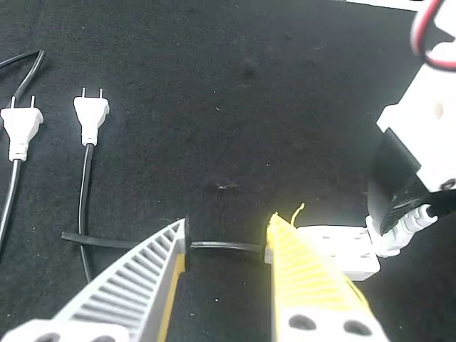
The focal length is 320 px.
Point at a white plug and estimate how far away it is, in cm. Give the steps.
Pixel: (92, 110)
Edge pixels: (78, 118), (108, 112)
Span in pixels = sqrt((108 - 78)^2 + (118 - 112)^2) = 31 px
True span ≈ 2.2 cm
Distance from the camera = focal length * true span / span in pixels = 320 * 2.2 / 31 = 22.7 cm
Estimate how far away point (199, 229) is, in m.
0.212
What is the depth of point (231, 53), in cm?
32.2
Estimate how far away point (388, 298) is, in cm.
20.8
